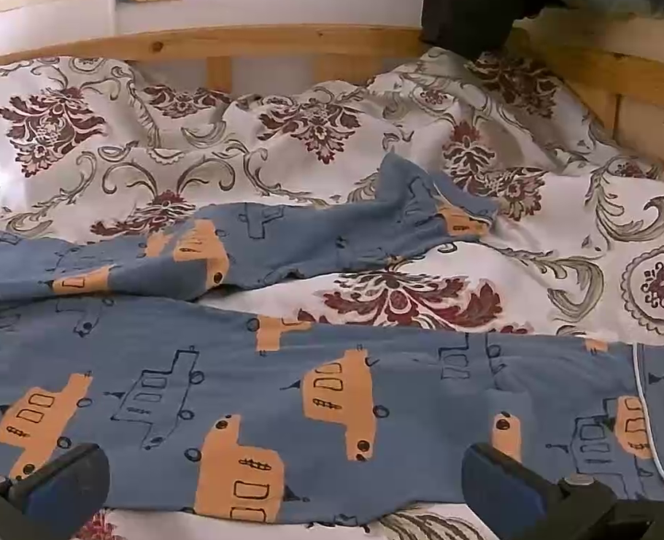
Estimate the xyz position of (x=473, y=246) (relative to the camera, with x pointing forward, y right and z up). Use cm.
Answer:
(48.3, 12.8, 2.3)

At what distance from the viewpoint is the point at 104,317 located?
372mm

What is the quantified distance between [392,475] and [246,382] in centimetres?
11.2

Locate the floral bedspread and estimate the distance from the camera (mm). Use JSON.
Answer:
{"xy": [644, 282], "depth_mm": 360}

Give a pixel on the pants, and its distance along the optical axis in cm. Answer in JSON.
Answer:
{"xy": [206, 391], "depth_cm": 32.3}

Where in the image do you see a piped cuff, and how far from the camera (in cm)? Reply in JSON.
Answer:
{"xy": [651, 397], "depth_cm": 28.2}

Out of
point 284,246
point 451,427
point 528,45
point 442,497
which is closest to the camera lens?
point 442,497

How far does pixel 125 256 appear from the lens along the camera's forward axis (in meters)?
0.496

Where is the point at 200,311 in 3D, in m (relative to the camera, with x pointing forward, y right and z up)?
(0.387, -0.095, -0.029)

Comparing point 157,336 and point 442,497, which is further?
point 157,336

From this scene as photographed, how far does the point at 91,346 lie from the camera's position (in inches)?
13.75

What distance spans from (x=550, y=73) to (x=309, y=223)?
1.827 ft

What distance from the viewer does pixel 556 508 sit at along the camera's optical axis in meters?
0.076

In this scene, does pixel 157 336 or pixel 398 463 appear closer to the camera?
pixel 398 463

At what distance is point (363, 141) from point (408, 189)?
0.179 meters

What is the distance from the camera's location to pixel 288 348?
1.194 feet

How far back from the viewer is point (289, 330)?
1.237 ft

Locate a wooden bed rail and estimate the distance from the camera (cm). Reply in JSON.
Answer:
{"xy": [279, 41], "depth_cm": 93.0}

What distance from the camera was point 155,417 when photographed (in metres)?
0.298

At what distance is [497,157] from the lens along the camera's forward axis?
0.658m

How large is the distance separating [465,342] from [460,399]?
0.077 meters
